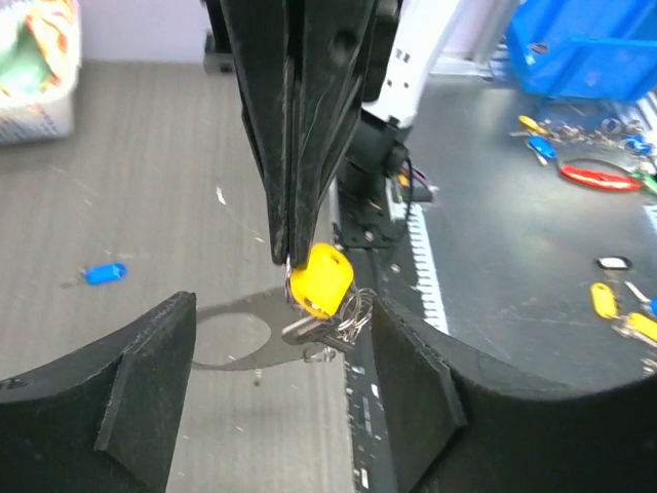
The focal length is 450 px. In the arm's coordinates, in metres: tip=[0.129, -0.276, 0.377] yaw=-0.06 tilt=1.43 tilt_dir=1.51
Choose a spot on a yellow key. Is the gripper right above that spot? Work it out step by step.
Yellow key: pixel (320, 282)
Spot straight below the gripper: (276, 452)
Error right in the image ≈ 0.015 m
Error up in the image ≈ 0.015 m
Image right, in the arm's axes = (cos(yaw), sin(yaw)) = (cos(-0.06), sin(-0.06)) = (0.998, -0.060)
Image up, in the arm's axes = (-sin(yaw), cos(yaw)) = (0.060, 0.998)
Move = error right × image right + error up × image up = 0.015 × (0.998, -0.060) + 0.015 × (0.060, 0.998) = (0.016, 0.014) m
Goal = tip + move = (0.129, -0.276) + (0.016, 0.014) = (0.145, -0.262) m
Distance to move = √(0.016² + 0.014²) = 0.021 m
Lined up (within 0.02 m)? 0.021 ≥ 0.02, so no
